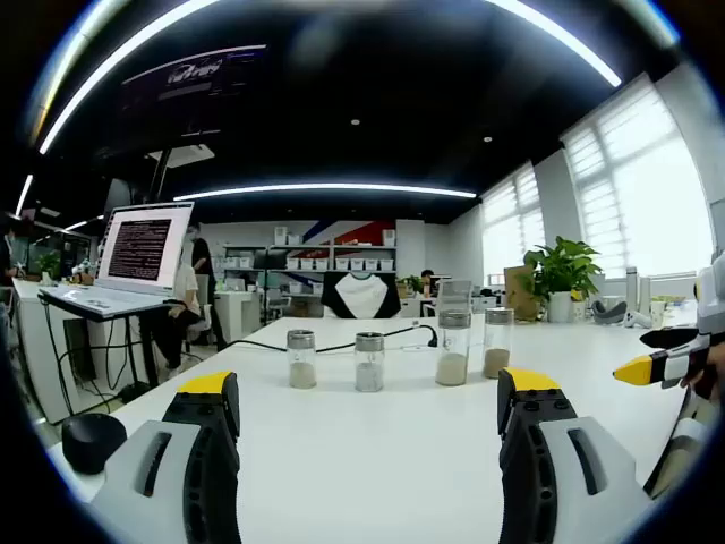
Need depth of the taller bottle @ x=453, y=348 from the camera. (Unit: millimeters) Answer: The taller bottle @ x=453, y=348 sits about 338 millimeters away.
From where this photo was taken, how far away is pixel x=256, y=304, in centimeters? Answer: I'd say 377.8 centimeters.
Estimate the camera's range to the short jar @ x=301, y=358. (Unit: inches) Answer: Somewhere near 13.0 inches.
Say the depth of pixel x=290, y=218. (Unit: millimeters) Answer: Close to 5077 millimeters.
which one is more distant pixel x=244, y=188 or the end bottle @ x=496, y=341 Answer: Pixel x=244, y=188, it's more distant.
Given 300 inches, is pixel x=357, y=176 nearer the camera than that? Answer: yep
